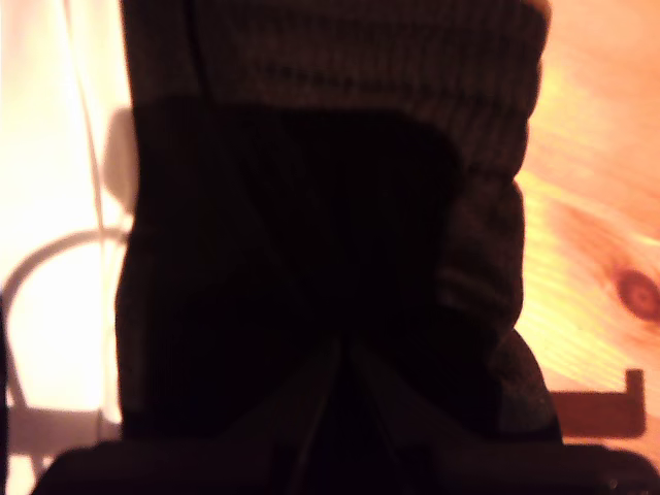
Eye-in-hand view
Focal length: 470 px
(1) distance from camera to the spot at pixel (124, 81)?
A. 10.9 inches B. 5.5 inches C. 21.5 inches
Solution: B
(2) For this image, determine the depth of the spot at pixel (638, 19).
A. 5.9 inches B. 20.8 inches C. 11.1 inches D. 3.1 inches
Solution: A
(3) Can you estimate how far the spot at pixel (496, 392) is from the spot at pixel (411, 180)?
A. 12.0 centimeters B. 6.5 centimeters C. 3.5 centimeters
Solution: B
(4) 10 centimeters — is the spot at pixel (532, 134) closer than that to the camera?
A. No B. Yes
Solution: A
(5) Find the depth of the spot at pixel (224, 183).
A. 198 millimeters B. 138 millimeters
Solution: B
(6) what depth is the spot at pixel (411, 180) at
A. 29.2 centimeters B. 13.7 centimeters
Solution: B
